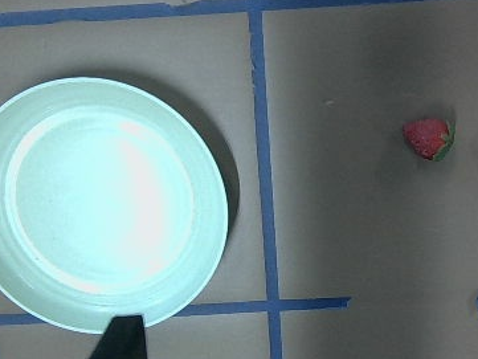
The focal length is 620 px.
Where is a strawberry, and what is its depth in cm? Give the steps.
Position in the image: (429, 137)
Endpoints: (405, 139), (453, 139)
Apparent size = 453 - 405 = 48 px
True size ≈ 3.4 cm
Depth = focal length × true size / apparent size = 620 × 3.4 / 48 = 43.9 cm
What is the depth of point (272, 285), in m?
0.50
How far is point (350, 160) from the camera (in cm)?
47.2
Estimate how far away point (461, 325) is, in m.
0.51
